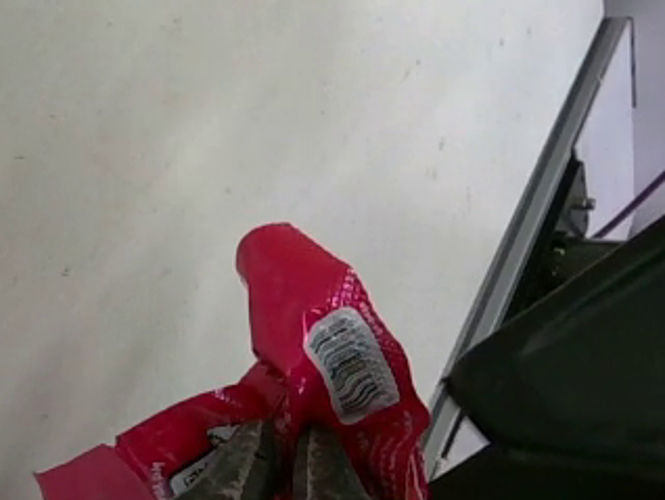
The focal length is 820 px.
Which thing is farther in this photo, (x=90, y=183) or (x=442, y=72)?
(x=442, y=72)

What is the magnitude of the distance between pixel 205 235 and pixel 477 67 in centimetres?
24.6

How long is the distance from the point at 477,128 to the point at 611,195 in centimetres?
36.5

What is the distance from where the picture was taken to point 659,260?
10.3 centimetres

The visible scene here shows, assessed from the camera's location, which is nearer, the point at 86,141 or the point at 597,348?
the point at 597,348

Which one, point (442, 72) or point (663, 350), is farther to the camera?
point (442, 72)

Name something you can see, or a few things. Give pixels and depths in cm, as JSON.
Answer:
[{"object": "crumpled pink packet", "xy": [329, 365], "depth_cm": 13.7}]

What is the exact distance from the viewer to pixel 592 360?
9.8 cm

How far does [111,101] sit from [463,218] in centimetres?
26.9

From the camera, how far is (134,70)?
0.745 ft

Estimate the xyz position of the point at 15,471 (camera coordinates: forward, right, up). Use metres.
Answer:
(0.196, -0.078, -0.055)

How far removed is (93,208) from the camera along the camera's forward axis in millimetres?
216

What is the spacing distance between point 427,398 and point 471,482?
0.244m

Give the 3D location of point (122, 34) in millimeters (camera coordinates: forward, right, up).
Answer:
(222, -55, 56)

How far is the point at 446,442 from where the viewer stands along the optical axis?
17.69 inches

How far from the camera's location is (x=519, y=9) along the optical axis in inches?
19.93

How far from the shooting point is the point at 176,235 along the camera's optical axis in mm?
246

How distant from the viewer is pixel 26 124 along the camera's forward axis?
0.195 metres
